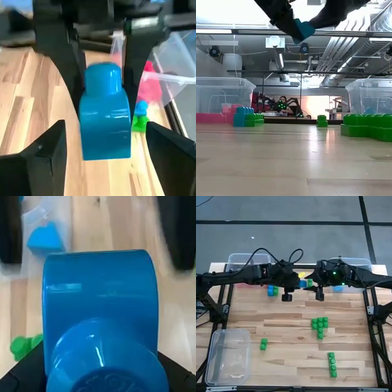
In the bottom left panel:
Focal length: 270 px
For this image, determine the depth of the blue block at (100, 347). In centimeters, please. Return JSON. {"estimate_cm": 6.0}
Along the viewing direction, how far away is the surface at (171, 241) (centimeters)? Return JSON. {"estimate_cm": 8.8}
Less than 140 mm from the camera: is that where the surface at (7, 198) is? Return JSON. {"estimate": true}
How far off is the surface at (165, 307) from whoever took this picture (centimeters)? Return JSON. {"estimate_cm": 36.1}
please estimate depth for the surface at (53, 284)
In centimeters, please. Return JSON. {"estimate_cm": 7.4}
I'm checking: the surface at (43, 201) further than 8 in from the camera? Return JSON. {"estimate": true}
